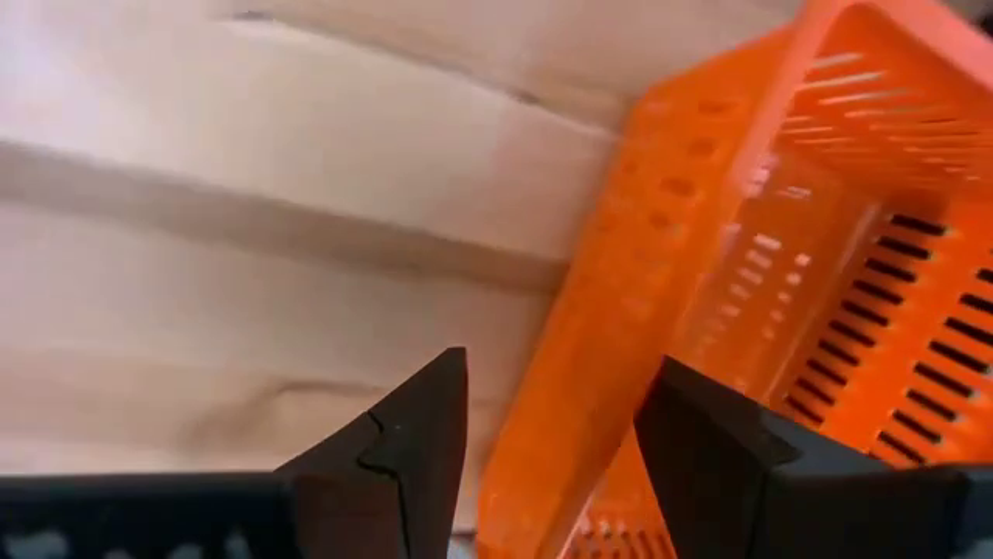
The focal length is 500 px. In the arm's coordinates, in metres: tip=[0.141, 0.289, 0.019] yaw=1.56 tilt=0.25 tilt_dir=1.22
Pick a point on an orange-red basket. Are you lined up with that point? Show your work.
Orange-red basket: pixel (807, 295)
Where the gripper would land: (515, 291)
Error right in the picture: about 0.100 m
Error up in the picture: about -0.012 m
Picture right, in the arm's axes = (cos(yaw), sin(yaw)) = (cos(1.56), sin(1.56)) = (0.011, 1.000)
Picture up, in the arm's axes = (-sin(yaw), cos(yaw)) = (-1.000, 0.011)
Move = error right * picture right + error up * picture up = 0.100 * (0.011, 1.000) + (-0.012) * (-1.000, 0.011) = (0.013, 0.100) m
Target = tip + move = (0.141, 0.289) + (0.013, 0.100) = (0.154, 0.389) m
Distance to move = sqrt(0.013^2 + 0.100^2) = 0.101 m
Lined up (within 0.02 m)? 0.101 >= 0.02, so no
